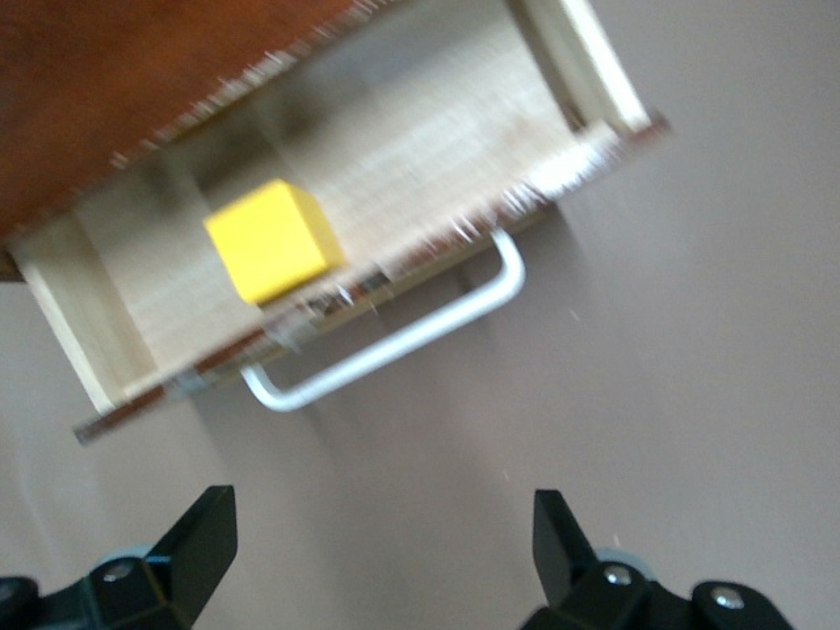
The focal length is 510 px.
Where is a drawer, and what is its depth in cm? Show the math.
Location: (436, 127)
Edges: (52, 327), (601, 30)
Span in the image = sqrt((601 - 52)^2 + (327 - 30)^2) = 624 px
True span: about 32.7 cm
Distance = focal length * true span / span in the image = 510 * 32.7 / 624 = 26.7 cm
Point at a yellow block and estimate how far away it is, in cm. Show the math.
Location: (272, 236)
Edges: (225, 263), (322, 214)
Span in the image = sqrt((322 - 225)^2 + (263 - 214)^2) = 109 px
True span: about 5.9 cm
Distance = focal length * true span / span in the image = 510 * 5.9 / 109 = 27.6 cm
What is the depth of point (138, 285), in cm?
32.4
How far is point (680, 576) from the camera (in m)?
0.411
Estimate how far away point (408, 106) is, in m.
0.294
